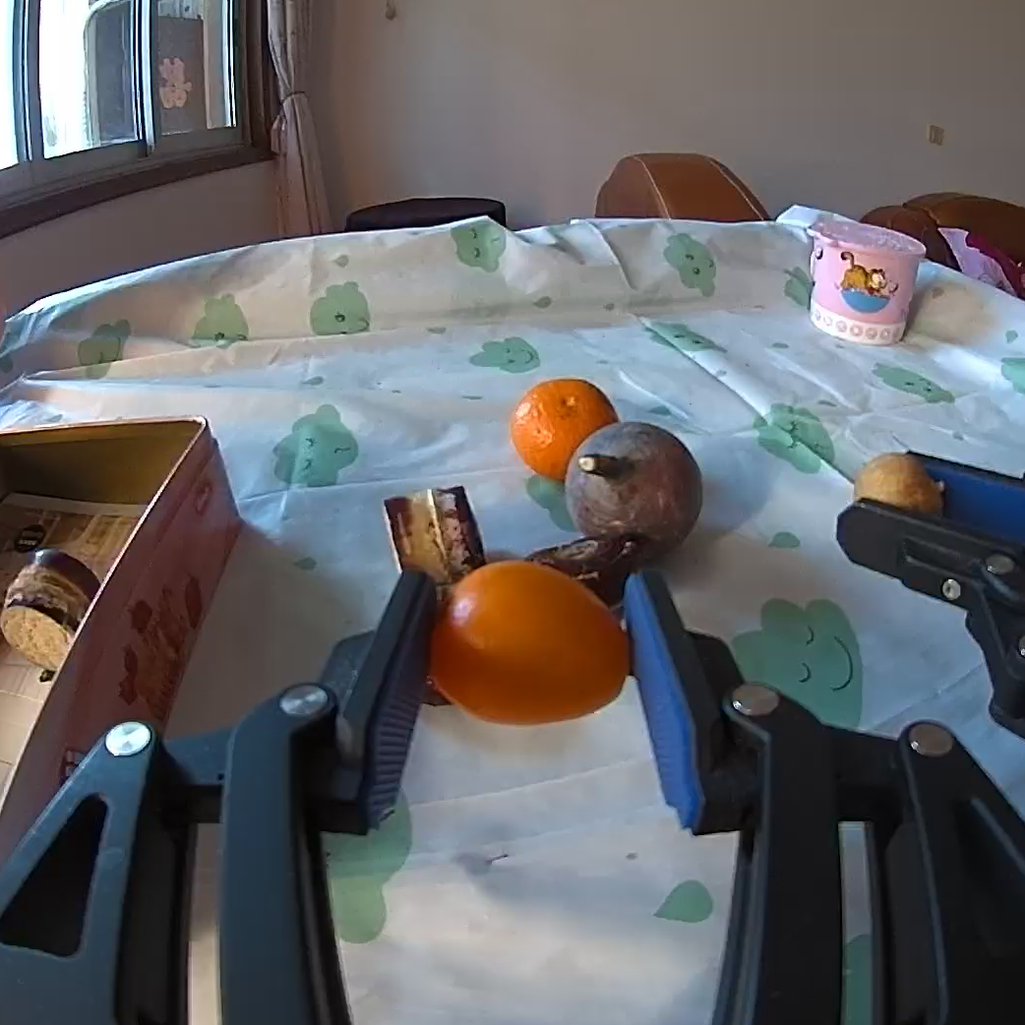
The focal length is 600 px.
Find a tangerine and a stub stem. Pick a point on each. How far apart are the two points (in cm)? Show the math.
Tangerine: at (560, 425), depth ≈ 24.5 cm
Stub stem: at (598, 466), depth ≈ 18.3 cm
Offset in the image plane ≈ 1.6 cm
Depth offset = 24.5 - 18.3 = 6.2 cm
Straight-line distance = √(offset in the image plane² + depth offset²) = √(1.6² + 6.2²) = 6.4 cm
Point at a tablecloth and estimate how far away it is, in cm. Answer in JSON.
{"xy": [401, 350], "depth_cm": 39.3}
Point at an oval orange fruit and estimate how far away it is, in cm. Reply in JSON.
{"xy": [529, 640], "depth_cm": 10.2}
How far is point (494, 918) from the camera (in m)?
0.101
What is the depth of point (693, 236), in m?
0.496
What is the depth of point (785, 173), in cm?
230.2
